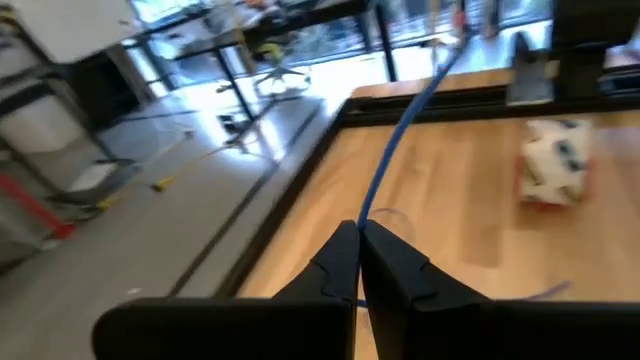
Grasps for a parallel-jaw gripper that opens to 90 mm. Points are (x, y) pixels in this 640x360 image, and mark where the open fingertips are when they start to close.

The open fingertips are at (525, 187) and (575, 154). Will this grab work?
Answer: No

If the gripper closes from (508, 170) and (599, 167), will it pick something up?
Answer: Yes

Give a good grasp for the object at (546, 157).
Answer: [[510, 159], [600, 164]]

